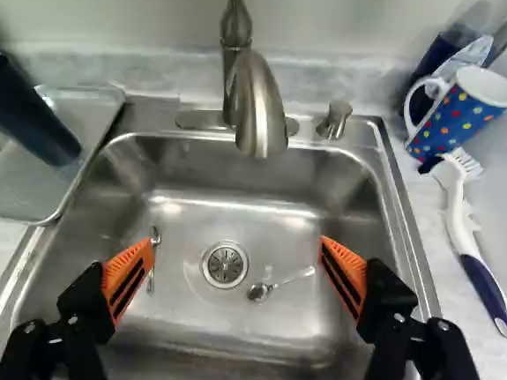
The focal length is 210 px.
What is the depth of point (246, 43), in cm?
30.2
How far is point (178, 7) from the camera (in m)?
0.371
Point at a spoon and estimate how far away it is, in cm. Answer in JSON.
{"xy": [257, 292], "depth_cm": 48.7}
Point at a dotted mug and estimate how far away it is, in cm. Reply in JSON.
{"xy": [451, 119], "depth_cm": 31.5}
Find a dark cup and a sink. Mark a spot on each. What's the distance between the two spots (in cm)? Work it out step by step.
Dark cup: pixel (15, 109), depth: about 29.4 cm
Sink: pixel (208, 331), depth: about 44.8 cm
Offset across the image: about 48.8 cm
Depth offset = 44.8 - 29.4 = 15.4 cm
Total distance = sqrt(offset across the image^2 + depth offset^2) = sqrt(48.8^2 + 15.4^2) = 51.2 cm
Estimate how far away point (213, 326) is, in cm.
45.3
